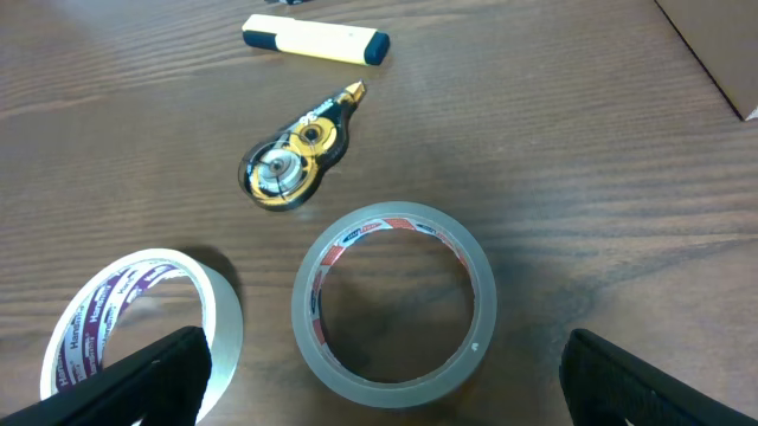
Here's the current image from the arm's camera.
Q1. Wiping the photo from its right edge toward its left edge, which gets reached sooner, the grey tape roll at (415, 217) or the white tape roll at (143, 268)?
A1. The grey tape roll

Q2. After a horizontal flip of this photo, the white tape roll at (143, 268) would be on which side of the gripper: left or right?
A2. Right

